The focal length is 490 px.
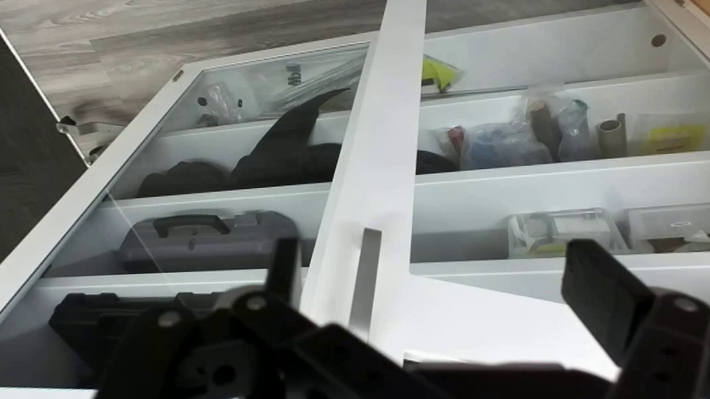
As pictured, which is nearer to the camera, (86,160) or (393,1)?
(393,1)

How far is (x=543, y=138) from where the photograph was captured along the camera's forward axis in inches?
37.26

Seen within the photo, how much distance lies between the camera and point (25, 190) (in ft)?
6.843

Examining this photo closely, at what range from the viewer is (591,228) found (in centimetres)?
77.2

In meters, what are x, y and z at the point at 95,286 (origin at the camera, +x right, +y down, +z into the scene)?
(-0.425, 0.143, 0.791)

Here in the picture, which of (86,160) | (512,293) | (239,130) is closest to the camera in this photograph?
(512,293)

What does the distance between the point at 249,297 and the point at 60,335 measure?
836mm

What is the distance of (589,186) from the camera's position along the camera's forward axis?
0.776m

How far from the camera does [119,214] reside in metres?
0.957

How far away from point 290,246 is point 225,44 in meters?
1.516

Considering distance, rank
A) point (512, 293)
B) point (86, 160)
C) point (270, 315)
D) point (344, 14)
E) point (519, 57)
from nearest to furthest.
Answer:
point (270, 315) < point (512, 293) < point (519, 57) < point (344, 14) < point (86, 160)

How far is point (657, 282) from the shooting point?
1.928 ft

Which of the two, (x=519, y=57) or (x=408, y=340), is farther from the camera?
(x=519, y=57)

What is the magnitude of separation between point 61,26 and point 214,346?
1808 millimetres

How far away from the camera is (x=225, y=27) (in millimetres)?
1491

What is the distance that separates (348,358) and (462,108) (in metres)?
0.974

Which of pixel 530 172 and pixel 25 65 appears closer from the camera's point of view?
pixel 530 172

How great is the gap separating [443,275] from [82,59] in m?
1.531

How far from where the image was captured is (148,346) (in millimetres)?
96

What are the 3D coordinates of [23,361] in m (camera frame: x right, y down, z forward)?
(-0.511, 0.250, 0.741)

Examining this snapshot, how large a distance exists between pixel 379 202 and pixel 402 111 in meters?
0.157

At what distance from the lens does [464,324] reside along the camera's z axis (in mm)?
325

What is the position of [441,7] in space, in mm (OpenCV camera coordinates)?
(230, -511, 1320)
